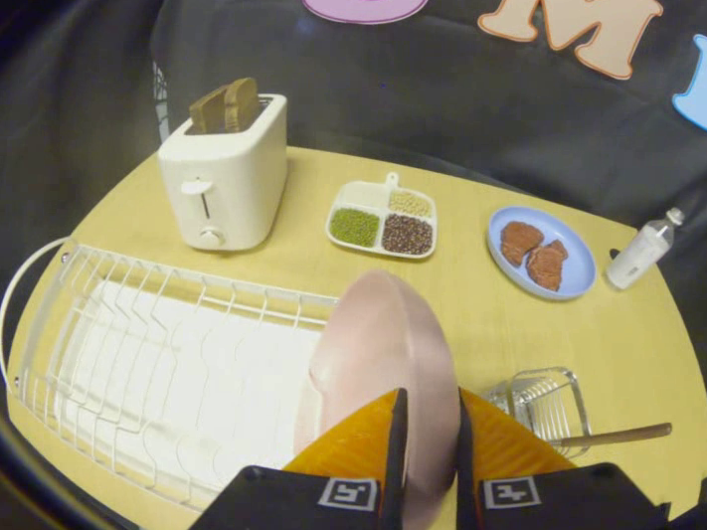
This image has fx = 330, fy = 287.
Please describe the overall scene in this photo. A gripper with orange and black fingers is holding a pale pink dish over a light yellow table set with kitchen things. On the table are a white toaster with bread in it, a white wire rack, a divided dish of small grains or beans, a blue dish with brown pieces of food, a bottle and a wire basket with a handle. Behind the table hangs a dark cloth with colourful letters on it.
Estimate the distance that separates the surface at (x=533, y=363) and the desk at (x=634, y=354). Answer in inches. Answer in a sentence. The vector from the surface at (x=533, y=363) to the desk at (x=634, y=354) has a length of 8.0 inches.
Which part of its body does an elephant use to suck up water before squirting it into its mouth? Its trunk
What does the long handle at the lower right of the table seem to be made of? The handle seems to be made of wood.
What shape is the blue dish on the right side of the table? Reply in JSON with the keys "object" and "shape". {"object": "blue dish", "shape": "oval"}
